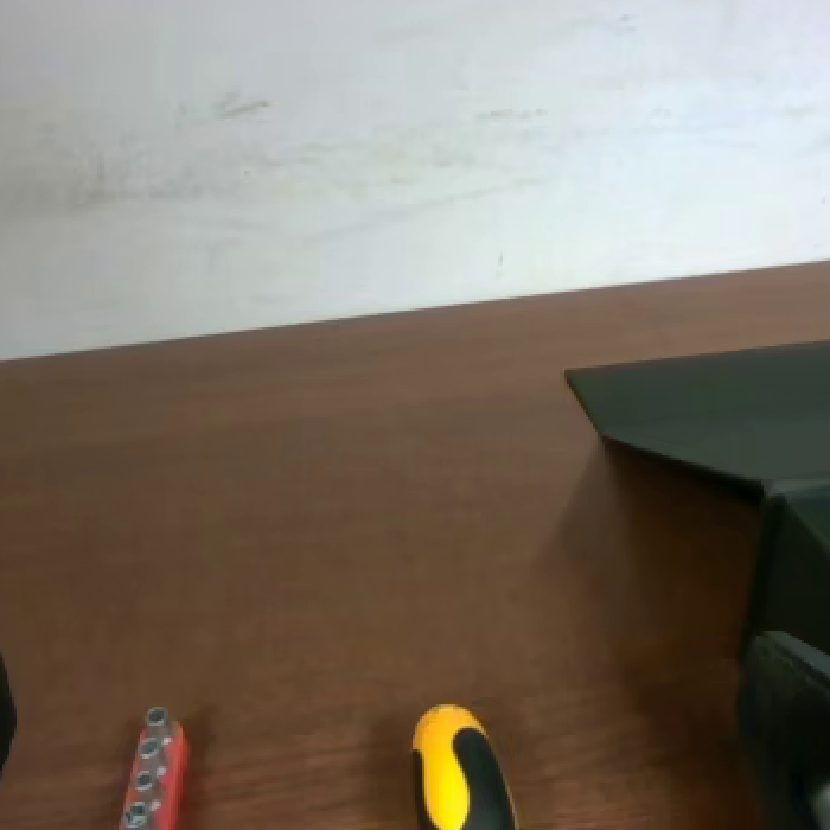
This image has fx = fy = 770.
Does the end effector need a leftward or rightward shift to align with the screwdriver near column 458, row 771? I'm going with right.
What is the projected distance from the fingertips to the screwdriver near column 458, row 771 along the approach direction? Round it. 9 centimeters along the approach axis.
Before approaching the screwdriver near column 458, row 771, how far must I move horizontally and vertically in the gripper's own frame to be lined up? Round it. It's 3 centimeters right and 14 centimeters down in the gripper's frame.
